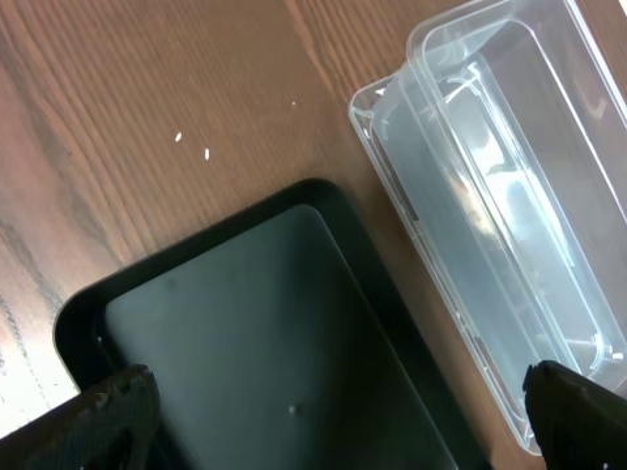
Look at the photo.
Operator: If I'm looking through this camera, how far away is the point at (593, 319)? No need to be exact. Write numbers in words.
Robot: thirty-six centimetres
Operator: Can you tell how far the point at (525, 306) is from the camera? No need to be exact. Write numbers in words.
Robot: twenty-five centimetres
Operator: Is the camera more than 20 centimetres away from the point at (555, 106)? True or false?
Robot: true
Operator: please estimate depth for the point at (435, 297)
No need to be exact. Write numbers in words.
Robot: thirty-three centimetres
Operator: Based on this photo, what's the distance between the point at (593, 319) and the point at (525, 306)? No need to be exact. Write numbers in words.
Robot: sixteen centimetres
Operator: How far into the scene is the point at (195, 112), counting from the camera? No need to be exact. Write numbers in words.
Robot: thirty centimetres
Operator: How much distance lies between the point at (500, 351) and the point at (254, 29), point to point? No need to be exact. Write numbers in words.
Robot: thirty-one centimetres
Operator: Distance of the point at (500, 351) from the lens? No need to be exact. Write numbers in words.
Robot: thirty-two centimetres
